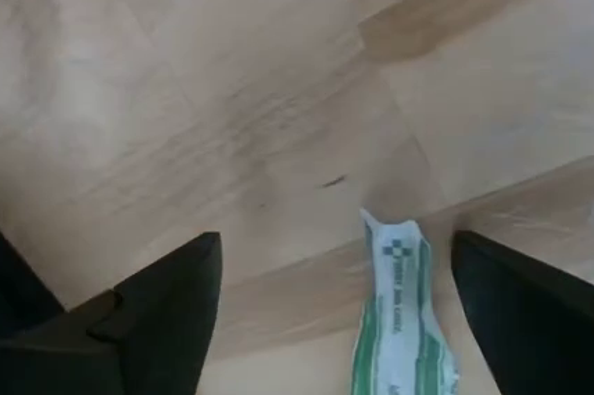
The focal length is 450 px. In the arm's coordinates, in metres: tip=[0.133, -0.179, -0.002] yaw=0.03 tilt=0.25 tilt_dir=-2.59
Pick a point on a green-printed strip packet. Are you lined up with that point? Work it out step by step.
Green-printed strip packet: at (400, 316)
Where the gripper would land: (338, 237)
Gap right in the image ≈ 0.017 m
Gap up in the image ≈ -0.017 m
Image right, in the arm's axes = (cos(yaw), sin(yaw)) = (cos(0.03), sin(0.03)) = (1.000, 0.030)
Image up, in the arm's axes = (-sin(yaw), cos(yaw)) = (-0.030, 1.000)
Move = gap right × image right + gap up × image up = 0.017 × (1.000, 0.030) + (-0.017) × (-0.030, 1.000) = (0.018, -0.016) m
Goal = tip + move = (0.133, -0.179) + (0.018, -0.016) = (0.151, -0.195) m
Length of the move = √(0.018² + (-0.016)²) = 0.024 m
Lined up (within 0.02 m)? 0.024 ≥ 0.02, so no
